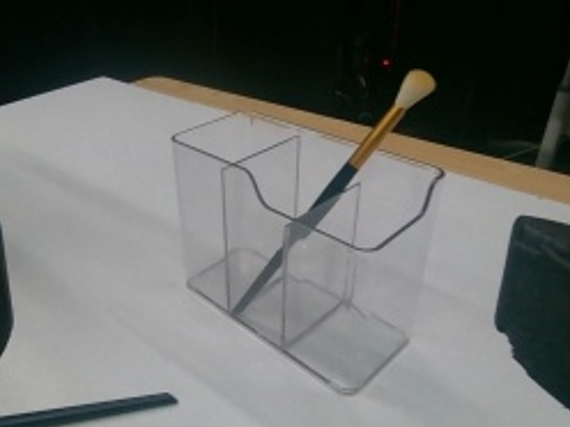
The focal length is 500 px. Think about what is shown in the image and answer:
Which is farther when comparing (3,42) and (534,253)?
(3,42)

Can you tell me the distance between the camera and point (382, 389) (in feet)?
0.840

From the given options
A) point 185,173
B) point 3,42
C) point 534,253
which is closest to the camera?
point 534,253

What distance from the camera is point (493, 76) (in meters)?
1.889

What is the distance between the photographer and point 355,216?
0.886ft

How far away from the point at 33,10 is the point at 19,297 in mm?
1086

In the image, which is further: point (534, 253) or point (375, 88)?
point (375, 88)

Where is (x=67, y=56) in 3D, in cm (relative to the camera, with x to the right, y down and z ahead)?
(-57.0, -41.6, 123.2)

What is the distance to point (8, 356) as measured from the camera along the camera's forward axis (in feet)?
0.841

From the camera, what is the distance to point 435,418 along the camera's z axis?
0.244 m

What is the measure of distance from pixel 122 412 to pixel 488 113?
197.6cm

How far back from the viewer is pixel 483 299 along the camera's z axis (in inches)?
12.55

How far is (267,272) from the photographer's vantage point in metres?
0.249

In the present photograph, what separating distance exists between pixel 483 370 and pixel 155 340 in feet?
0.561

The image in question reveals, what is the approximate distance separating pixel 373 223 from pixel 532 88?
6.224ft

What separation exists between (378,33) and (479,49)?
51.9cm

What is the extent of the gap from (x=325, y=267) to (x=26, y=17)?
1.205 metres

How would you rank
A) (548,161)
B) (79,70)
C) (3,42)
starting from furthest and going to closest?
1. (548,161)
2. (79,70)
3. (3,42)

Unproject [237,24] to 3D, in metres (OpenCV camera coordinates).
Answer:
(-0.159, -0.632, 1.640)

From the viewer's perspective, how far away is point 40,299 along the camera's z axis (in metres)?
0.298

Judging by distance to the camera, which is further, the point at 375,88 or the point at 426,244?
the point at 375,88

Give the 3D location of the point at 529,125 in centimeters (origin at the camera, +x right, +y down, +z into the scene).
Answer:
(88.6, -32.9, 198.4)

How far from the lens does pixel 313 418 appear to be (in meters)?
0.239
